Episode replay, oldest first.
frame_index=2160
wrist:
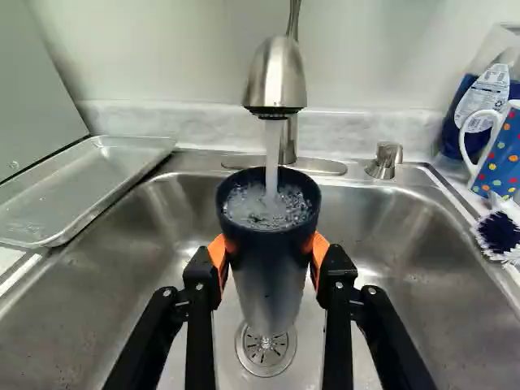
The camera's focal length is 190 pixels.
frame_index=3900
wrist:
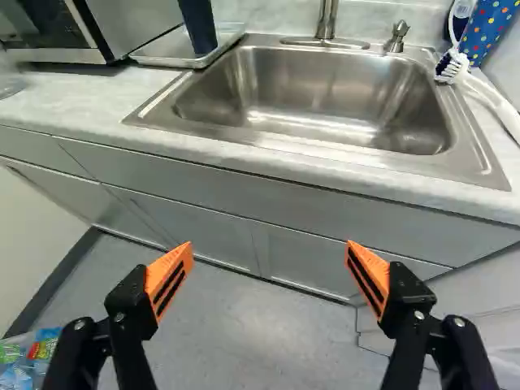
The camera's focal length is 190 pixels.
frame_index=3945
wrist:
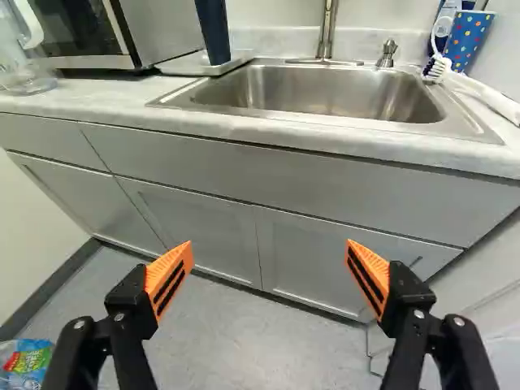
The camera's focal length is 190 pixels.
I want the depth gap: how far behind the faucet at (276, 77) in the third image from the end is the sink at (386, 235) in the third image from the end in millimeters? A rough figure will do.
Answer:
250
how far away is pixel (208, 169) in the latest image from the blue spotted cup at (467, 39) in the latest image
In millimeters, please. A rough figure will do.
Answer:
737
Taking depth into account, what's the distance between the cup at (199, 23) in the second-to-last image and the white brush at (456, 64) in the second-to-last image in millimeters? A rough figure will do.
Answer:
603
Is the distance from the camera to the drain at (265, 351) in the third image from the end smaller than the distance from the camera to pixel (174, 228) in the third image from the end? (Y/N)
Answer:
Y
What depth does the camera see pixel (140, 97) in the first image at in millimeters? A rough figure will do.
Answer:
469
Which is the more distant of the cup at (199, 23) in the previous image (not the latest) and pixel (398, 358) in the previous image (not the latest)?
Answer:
cup at (199, 23) in the previous image (not the latest)
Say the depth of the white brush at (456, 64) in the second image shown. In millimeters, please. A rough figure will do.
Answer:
378
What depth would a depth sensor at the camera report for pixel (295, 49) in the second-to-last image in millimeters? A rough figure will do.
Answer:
569
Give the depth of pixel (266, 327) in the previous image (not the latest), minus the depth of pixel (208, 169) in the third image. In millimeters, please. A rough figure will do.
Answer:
471
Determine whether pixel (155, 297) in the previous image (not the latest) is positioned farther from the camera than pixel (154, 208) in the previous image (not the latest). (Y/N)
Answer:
N
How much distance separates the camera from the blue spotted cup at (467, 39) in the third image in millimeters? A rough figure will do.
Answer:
472
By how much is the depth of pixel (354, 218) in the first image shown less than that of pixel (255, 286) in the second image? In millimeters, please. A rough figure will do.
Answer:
620
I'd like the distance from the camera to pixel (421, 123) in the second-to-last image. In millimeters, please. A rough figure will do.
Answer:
426
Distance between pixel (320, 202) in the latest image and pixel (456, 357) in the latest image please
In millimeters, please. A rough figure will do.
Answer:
336
